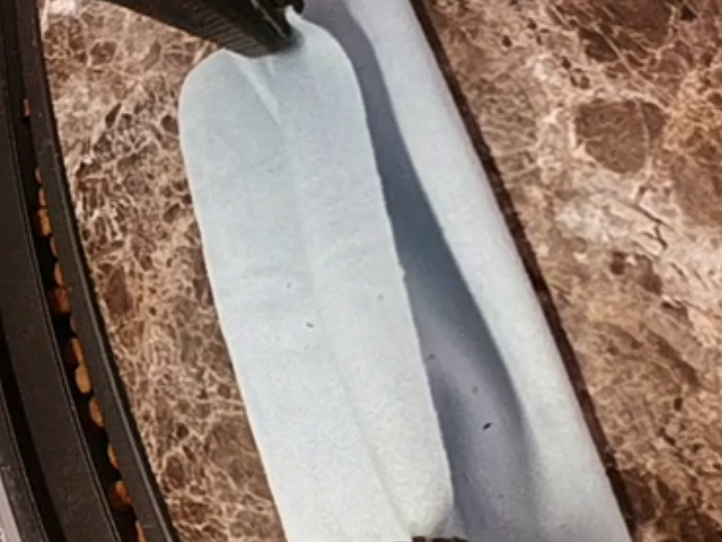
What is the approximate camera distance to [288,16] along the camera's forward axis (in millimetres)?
126

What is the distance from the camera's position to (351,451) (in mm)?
133

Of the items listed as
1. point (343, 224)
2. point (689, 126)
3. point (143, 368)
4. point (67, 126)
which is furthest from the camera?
point (67, 126)

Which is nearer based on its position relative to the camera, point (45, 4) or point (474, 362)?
point (474, 362)

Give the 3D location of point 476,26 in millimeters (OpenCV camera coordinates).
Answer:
(24, -51, 133)

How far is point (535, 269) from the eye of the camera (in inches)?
4.86

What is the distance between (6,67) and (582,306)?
7.69 inches

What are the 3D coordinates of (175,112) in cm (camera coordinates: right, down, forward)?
(-4.8, -3.9, 16.3)

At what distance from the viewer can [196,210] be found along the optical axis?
0.155m

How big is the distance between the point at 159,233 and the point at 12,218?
62 millimetres

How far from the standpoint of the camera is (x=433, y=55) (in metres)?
0.135

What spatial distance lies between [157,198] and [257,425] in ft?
0.201

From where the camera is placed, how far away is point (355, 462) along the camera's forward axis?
13.2 cm

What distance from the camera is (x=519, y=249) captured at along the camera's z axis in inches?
4.92

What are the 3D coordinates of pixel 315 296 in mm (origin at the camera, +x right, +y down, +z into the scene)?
(-9, 5, 139)

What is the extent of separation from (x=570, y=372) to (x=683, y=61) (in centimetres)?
6.4

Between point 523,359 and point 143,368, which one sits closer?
point 523,359

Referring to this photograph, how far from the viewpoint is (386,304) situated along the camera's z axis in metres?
0.128

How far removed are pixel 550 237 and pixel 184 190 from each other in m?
0.087

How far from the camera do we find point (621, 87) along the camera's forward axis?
0.120 meters

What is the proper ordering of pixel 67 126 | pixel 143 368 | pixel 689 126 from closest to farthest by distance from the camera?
pixel 689 126 → pixel 143 368 → pixel 67 126

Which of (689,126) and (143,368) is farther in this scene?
(143,368)
